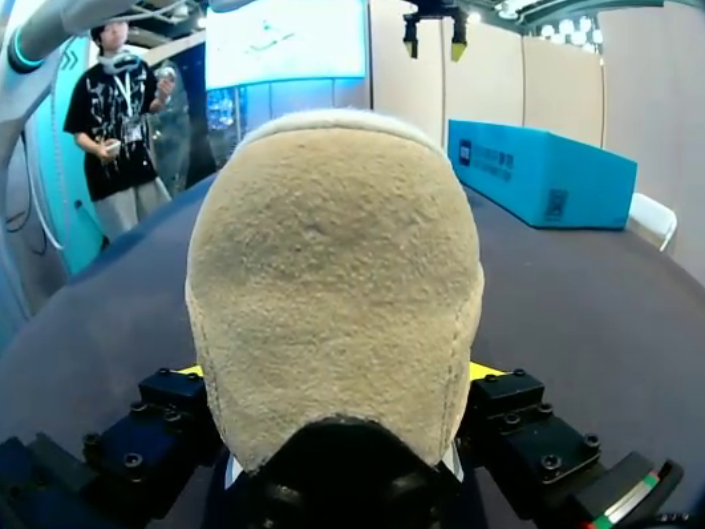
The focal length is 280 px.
Prompt: Can you tell how far pixel x=217, y=52 is from the camera? (Unit: cm) Say it as you would aloud.
Response: one hundred twenty-five centimetres

Prompt: Need depth of pixel x=487, y=328 from the camera. (Unit: cm) Say it as you would aloud.
Response: eighteen centimetres

Prompt: How much extra depth does pixel x=539, y=72 have over pixel x=284, y=17? (Unit: cm) Say it as you would aloud.
Response: forty-four centimetres

Prompt: From where this photo was taken, how far away is pixel x=388, y=77? (Unit: cm) Say it as you would aloud.
Response: one hundred sixty-three centimetres

Prompt: Any idea how far pixel x=539, y=72 is from pixel x=465, y=57? (Unit: cm) Say it as you would aloud.
Response: seventy-eight centimetres

Prompt: Order pixel x=465, y=57 and pixel x=218, y=76 by distance to the camera: which is closest?
Response: pixel x=218, y=76

